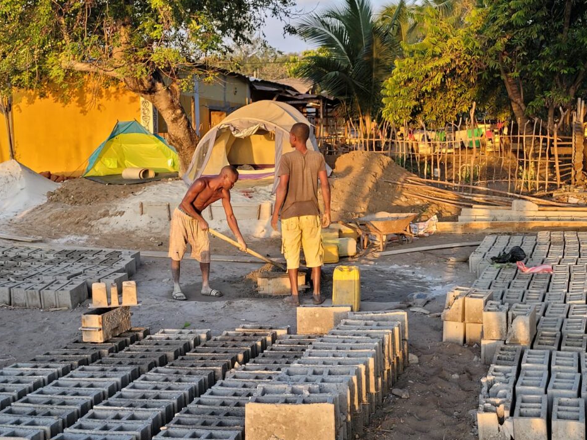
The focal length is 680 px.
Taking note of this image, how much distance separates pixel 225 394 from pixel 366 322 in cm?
146

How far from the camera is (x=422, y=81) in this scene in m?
16.6

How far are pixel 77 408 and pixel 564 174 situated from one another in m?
12.6

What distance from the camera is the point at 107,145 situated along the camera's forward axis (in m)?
16.2

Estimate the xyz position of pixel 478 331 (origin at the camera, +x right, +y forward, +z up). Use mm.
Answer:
(1488, 5494, -896)

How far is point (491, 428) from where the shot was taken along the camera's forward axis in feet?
12.2

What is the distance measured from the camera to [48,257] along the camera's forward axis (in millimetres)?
9302

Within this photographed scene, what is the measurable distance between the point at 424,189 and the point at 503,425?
10713 millimetres

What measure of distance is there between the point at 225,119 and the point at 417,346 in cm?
973

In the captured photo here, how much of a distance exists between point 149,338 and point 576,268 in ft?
15.0

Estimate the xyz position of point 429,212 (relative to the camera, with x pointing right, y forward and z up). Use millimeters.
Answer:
(2678, 13394, 148)

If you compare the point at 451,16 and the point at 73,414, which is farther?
the point at 451,16

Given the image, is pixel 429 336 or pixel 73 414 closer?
pixel 73 414

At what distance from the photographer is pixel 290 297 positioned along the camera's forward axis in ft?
23.8

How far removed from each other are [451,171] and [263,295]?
12.1m

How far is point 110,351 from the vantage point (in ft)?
16.7

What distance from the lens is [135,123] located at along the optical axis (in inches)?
652

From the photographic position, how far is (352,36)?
64.4ft

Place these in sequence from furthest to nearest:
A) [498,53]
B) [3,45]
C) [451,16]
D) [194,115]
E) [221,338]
[451,16]
[194,115]
[498,53]
[3,45]
[221,338]

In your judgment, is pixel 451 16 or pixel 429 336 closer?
pixel 429 336

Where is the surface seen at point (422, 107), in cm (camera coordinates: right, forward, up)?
(328, 1734, 288)

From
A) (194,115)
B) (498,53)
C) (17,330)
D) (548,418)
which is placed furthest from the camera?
(194,115)

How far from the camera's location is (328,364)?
4131 millimetres
